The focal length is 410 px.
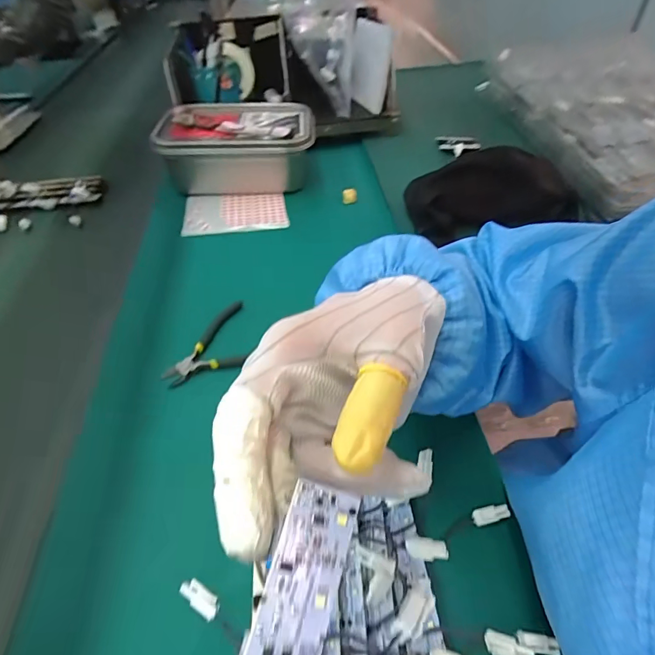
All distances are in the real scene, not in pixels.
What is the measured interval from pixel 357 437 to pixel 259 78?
0.924 m

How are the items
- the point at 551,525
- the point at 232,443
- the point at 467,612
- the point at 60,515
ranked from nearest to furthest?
1. the point at 232,443
2. the point at 551,525
3. the point at 467,612
4. the point at 60,515

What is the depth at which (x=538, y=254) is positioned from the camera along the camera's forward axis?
332mm

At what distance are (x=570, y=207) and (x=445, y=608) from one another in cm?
51.2

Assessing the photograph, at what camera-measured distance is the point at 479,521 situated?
1.031ft

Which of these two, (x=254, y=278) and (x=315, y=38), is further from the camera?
(x=315, y=38)

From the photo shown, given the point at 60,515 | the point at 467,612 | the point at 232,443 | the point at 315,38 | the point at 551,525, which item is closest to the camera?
the point at 232,443

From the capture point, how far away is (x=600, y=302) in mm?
275

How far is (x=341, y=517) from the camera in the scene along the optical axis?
0.133 meters

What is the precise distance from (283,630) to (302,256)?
0.612 m

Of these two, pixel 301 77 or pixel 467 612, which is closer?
pixel 467 612

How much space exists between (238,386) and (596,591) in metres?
0.182

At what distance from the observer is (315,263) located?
703 millimetres

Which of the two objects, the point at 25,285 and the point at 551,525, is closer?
the point at 551,525

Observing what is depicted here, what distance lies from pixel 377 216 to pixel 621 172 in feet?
1.118

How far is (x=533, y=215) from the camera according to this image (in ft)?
1.853

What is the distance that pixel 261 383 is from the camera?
153 millimetres

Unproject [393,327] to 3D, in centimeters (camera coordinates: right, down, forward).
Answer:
(2.7, 0.0, 17.2)

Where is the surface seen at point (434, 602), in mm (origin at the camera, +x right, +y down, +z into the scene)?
(70, 182, 273)

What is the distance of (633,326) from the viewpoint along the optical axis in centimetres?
26.4

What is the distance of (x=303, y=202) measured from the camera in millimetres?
672

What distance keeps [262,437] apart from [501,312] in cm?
25.1

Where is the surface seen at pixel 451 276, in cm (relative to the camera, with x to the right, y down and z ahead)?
(7.0, -2.9, 23.4)
